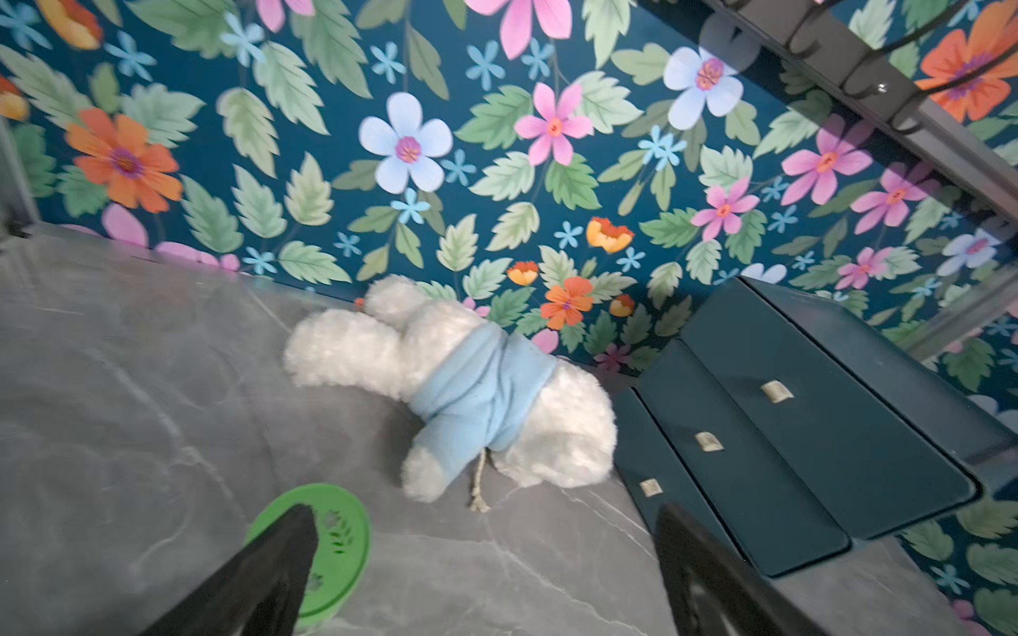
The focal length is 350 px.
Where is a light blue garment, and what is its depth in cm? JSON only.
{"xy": [475, 398], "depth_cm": 29.8}
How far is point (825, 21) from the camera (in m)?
0.298
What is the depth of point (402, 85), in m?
0.340
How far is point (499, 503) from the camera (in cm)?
32.4
